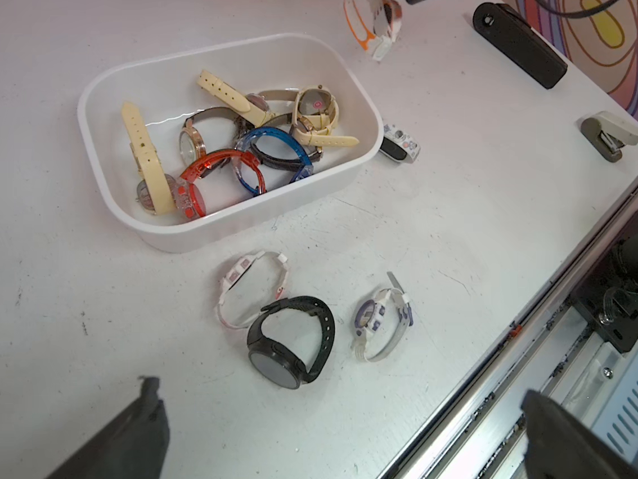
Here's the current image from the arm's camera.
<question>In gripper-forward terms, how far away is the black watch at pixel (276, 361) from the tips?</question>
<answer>The black watch at pixel (276, 361): 12.5 centimeters.</answer>
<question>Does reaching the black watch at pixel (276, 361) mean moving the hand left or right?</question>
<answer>Left, that's it.</answer>
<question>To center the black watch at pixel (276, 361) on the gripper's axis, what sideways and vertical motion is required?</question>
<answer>Go 4.3 centimeters left and 12.1 centimeters down.</answer>
